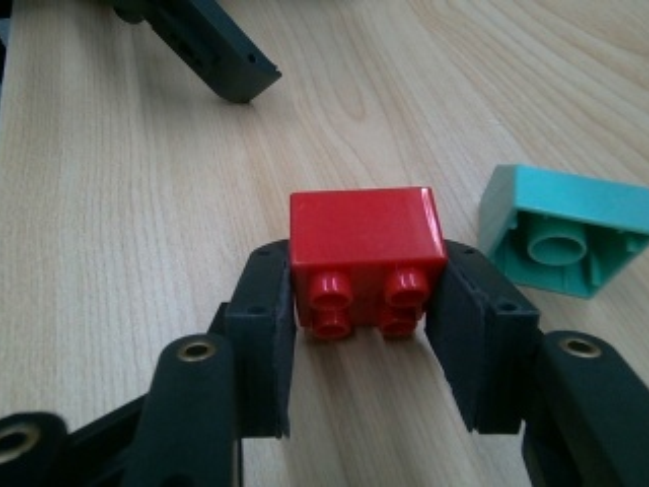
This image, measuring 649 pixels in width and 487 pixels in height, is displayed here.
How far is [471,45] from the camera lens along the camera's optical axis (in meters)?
0.183

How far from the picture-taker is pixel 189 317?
0.381 feet

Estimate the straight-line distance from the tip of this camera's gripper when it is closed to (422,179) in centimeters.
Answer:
4.6

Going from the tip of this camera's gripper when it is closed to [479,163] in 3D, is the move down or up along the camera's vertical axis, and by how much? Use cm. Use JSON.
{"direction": "up", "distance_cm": 3.3}

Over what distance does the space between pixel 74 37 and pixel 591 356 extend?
0.714ft

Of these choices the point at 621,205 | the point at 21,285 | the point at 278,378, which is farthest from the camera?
the point at 21,285

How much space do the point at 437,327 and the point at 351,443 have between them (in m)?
0.034

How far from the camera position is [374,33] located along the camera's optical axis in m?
0.189

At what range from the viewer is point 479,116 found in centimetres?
15.9

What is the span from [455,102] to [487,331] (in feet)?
0.384

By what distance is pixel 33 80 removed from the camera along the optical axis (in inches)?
6.76

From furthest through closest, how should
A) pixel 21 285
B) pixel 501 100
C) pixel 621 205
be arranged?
1. pixel 501 100
2. pixel 21 285
3. pixel 621 205

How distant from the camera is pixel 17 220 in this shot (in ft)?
0.441

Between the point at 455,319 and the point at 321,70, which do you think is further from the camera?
the point at 321,70

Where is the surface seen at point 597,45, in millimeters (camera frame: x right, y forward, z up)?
(114, 183, 83)

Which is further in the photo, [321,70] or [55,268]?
[321,70]

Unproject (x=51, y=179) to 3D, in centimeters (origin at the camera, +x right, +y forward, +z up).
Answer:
(-8.9, 14.3, 2.1)

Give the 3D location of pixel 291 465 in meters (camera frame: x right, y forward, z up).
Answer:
(-0.007, 0.097, -0.049)

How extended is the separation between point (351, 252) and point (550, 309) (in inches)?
2.65

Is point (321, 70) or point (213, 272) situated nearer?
point (213, 272)

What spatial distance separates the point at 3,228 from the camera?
0.133 m

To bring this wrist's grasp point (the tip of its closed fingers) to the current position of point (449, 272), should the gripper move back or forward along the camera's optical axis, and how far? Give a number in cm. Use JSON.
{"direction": "back", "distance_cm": 3.0}

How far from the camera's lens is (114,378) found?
10.8 cm

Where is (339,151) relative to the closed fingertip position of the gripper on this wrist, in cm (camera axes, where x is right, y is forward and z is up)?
(-0.4, 3.7, 3.8)

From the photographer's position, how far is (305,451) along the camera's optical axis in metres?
0.098

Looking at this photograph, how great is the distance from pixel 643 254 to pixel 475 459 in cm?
7.9

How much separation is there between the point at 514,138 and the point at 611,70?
0.204 feet
